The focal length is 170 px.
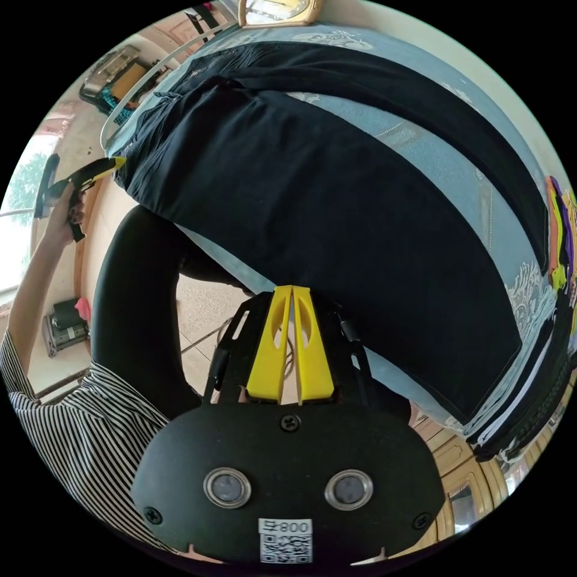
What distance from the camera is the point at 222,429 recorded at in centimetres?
4.1

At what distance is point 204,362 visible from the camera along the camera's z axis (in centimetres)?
109.8

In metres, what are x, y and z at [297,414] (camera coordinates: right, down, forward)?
(0.002, 0.039, 0.047)

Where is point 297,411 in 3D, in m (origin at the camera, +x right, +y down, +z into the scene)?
(0.002, 0.038, 0.048)

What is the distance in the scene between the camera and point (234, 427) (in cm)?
4.2

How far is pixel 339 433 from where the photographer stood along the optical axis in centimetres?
4.2

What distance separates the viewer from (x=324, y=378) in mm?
65

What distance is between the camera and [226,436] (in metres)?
0.040

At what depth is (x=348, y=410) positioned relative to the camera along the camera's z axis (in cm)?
4.8

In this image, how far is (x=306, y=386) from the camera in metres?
0.062

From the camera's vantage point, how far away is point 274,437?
0.041 meters
